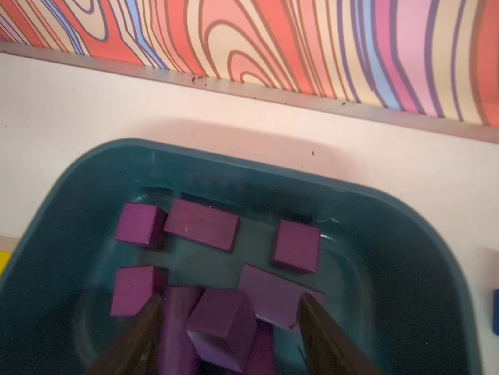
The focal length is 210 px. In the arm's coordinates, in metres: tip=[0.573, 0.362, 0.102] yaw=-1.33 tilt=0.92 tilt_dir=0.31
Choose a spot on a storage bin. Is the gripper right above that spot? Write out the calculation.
Storage bin: pixel (69, 181)
Spot straight below the gripper: (236, 304)
Gap right in the picture ≈ -0.122 m
Gap up in the picture ≈ 0.074 m
Picture right, in the arm's axes = (cos(yaw), sin(yaw)) = (cos(-1.33), sin(-1.33)) = (0.238, -0.971)
Picture up, in the arm's axes = (-sin(yaw), cos(yaw)) = (0.971, 0.238)
Move = gap right × picture right + gap up × picture up = -0.122 × (0.238, -0.971) + 0.074 × (0.971, 0.238) = (0.043, 0.136) m
Goal = tip + move = (0.573, 0.362) + (0.043, 0.136) = (0.616, 0.498) m
Distance to move = √(0.043² + 0.136²) = 0.143 m
Lined up (within 0.02 m)? 0.143 ≥ 0.02, so no
